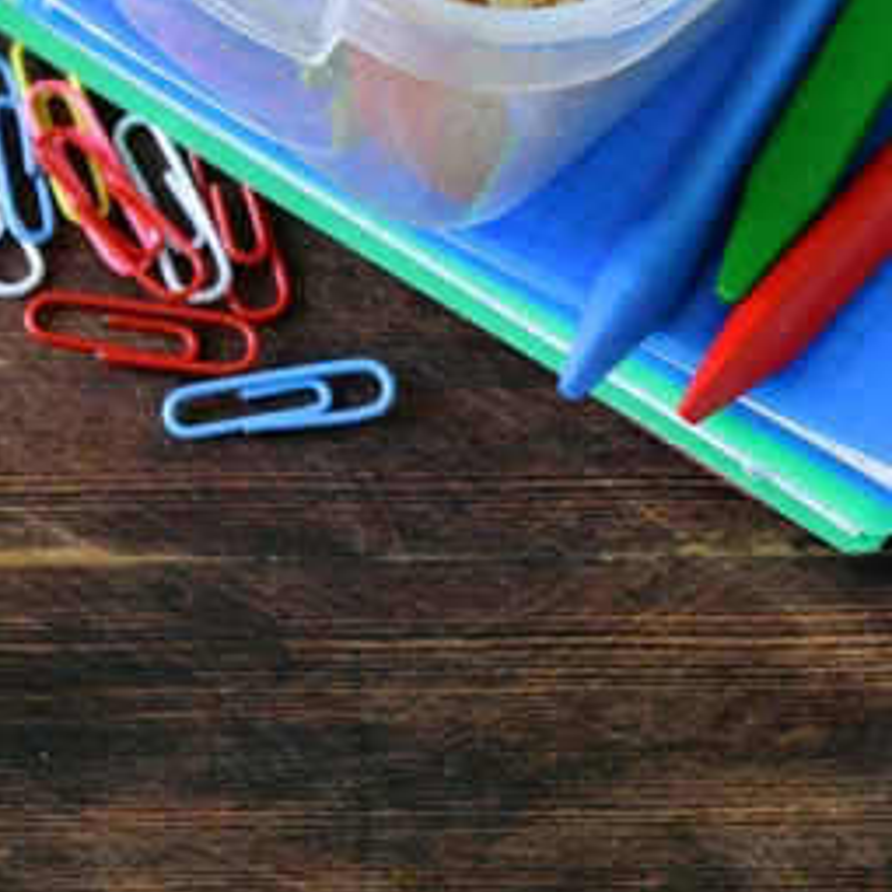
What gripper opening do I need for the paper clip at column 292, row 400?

0.7 cm

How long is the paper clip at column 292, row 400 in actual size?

2.8 cm

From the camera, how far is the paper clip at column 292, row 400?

47.5 cm

